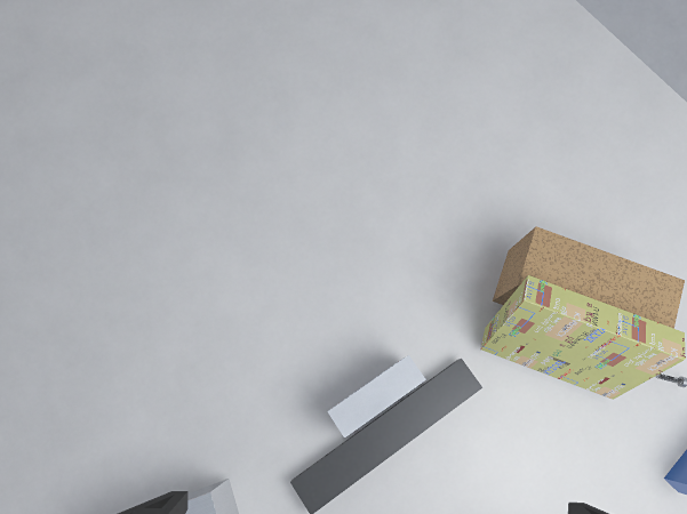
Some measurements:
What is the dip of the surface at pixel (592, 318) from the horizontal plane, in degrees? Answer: 19°
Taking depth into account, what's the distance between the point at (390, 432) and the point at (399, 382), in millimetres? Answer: 55 millimeters
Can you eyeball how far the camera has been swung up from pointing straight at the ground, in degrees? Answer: 15°
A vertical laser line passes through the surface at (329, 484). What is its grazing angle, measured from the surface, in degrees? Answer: 90°
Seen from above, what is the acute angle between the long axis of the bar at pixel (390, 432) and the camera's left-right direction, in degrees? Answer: 34°
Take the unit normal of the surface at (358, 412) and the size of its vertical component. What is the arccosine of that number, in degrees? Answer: 0°
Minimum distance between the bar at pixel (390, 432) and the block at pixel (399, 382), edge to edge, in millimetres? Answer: 5 millimeters
